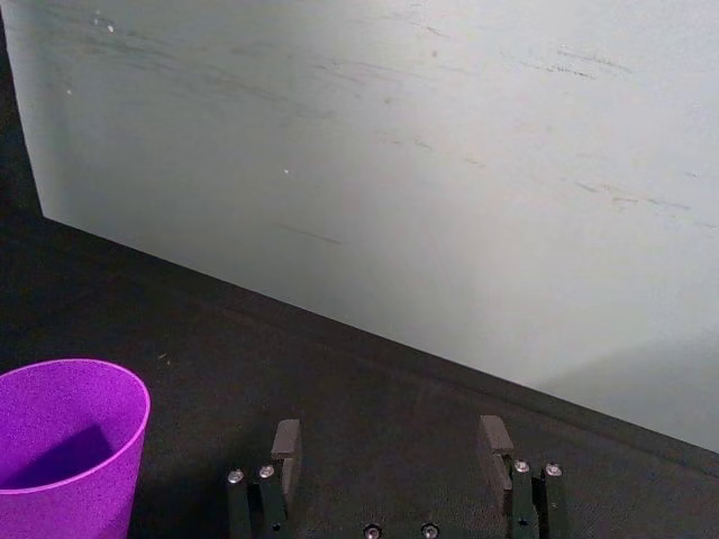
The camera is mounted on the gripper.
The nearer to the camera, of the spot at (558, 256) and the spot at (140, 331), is the spot at (140, 331).
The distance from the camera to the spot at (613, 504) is 30 cm.
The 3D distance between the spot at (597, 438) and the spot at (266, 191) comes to 56 cm.
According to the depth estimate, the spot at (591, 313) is 65 cm from the camera.
